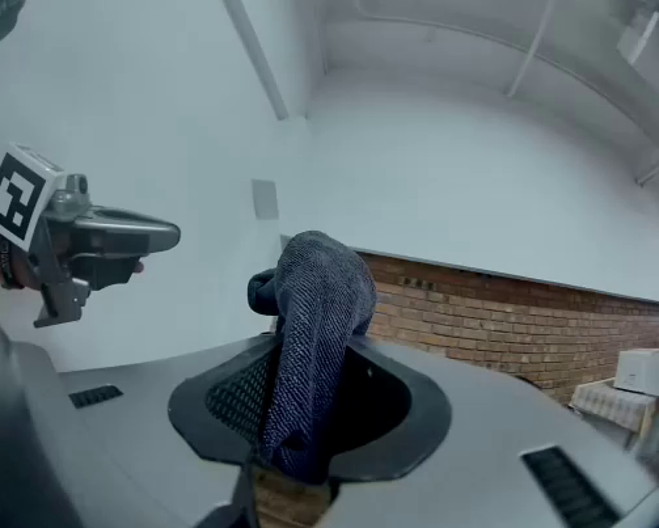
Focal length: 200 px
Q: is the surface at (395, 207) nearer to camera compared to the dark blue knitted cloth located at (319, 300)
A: No
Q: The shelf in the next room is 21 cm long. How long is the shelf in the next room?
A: The shelf in the next room is 21 cm long.
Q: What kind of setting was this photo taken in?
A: An indoor room
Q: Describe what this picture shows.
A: A dark blue textured cloth hangs in front of a black-rimmed opening, with a hand-held gripper bearing a black and white marker at the left and white and brick walls behind.
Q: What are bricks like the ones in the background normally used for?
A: Building walls
